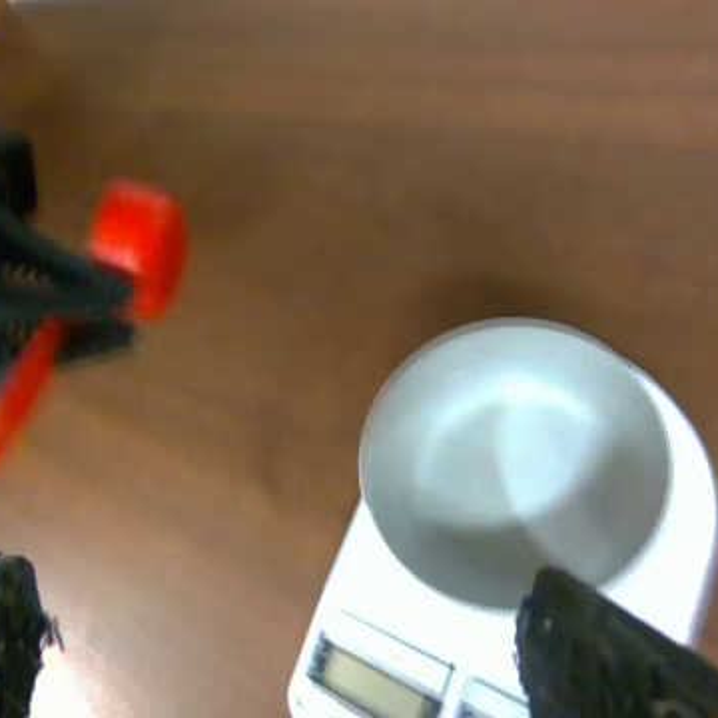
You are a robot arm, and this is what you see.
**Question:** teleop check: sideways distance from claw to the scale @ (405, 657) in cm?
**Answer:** It comes to 5.5 centimeters right.

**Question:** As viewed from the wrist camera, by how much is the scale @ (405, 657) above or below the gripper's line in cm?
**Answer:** 18.3 centimeters down in the wrist view.

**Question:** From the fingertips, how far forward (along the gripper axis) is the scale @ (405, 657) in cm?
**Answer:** About 14.6 centimeters, forward only.

